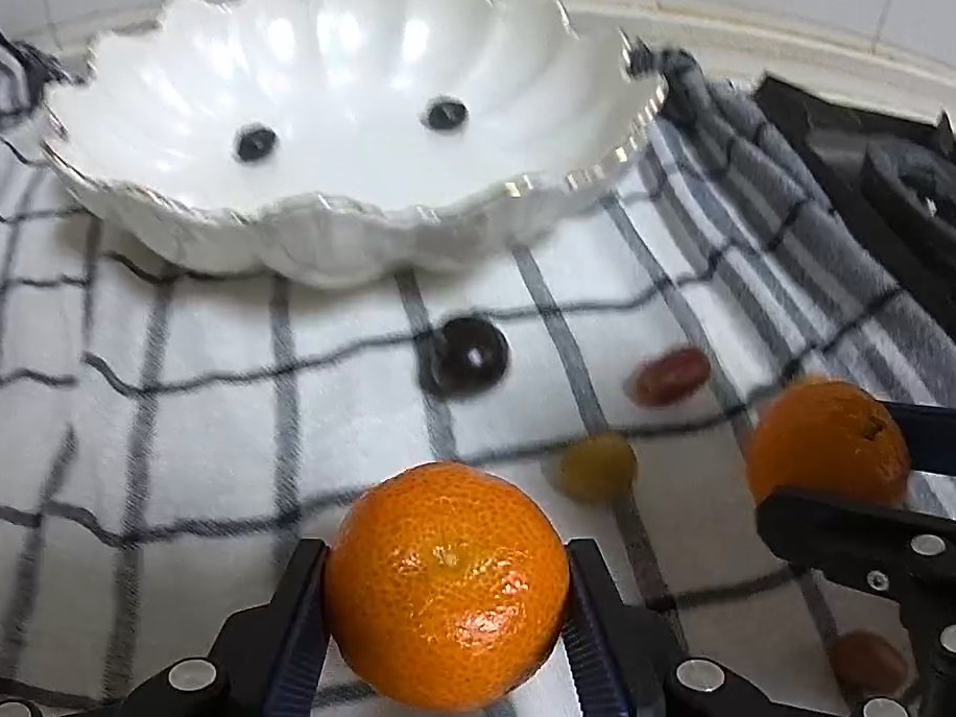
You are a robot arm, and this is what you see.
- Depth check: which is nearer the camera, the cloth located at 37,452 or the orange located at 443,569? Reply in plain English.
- Looking at the cloth located at 37,452 and the orange located at 443,569, what sits nearer the lens is the orange.
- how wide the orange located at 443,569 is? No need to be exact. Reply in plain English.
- To fit around the orange located at 443,569, the fingers should spread 4 centimeters.
